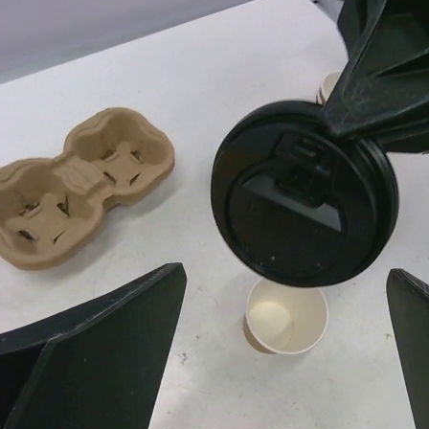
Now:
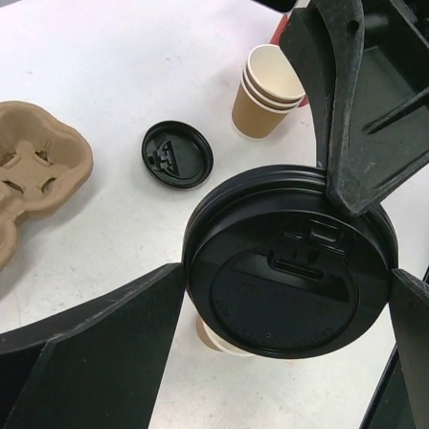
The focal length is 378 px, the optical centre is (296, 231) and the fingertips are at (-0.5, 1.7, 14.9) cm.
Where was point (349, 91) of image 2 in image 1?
[361, 44]
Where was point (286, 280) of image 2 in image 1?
[287, 203]
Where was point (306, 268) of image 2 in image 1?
[304, 193]
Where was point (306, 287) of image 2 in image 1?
[304, 213]
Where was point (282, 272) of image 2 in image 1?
[284, 195]
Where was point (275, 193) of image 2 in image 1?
[280, 120]
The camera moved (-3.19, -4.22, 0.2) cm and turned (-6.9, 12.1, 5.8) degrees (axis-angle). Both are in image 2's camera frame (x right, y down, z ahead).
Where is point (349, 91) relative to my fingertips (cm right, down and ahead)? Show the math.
Same point in image 1: (361, 44)
Lens distortion: small
Without the rotation = (361, 44) rotated by (6.9, -12.1, -5.8) degrees = (260, -17)
Disparity in y = -17 - 91 = -108 px
Pixels from centre = -17 - 231 = -248 px
Depth = (focal length * move down - pixels from centre * move ahead) / disparity = (378 * (-4.22) - (-248) * 0.2) / (-108) = (-1595.16 - (-49.6)) / (-108) = -1545.56 / (-108) = 14.3 cm
Right of the camera = (x - centre x) * depth / focal length = (349 - 296) * 14.3 / 378 = 2.0 cm
Down from the camera = (y - centre y) * depth / focal length = (91 - 231) * 14.3 / 378 = -5.3 cm
Offset = (right, down, depth) - fingertips = (2.0, -5.3, 14.3) - (-0.5, 1.7, 14.9) = (2.5, -7.0, -0.6) cm
Between the fingers? no
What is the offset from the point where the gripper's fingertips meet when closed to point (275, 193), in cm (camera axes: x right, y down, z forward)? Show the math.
Same point in image 1: (280, 120)
Lens distortion: small
Without the rotation = (280, 120) rotated by (6.9, -12.1, -5.8) degrees = (181, 70)
Disparity in y = 70 - 193 = -123 px
Pixels from centre = 70 - 231 = -161 px
Depth = (focal length * move down - pixels from centre * move ahead) / disparity = (378 * (-4.22) - (-161) * 0.2) / (-123) = (-1595.16 - (-32.2)) / (-123) = -1562.96 / (-123) = 12.7 cm
Right of the camera = (x - centre x) * depth / focal length = (275 - 296) * 12.7 / 378 = -0.7 cm
Down from the camera = (y - centre y) * depth / focal length = (193 - 231) * 12.7 / 378 = -1.3 cm
Offset = (right, down, depth) - fingertips = (-0.7, -1.3, 12.7) - (-0.5, 1.7, 14.9) = (-0.2, -3.0, -2.2) cm
Between the fingers? no
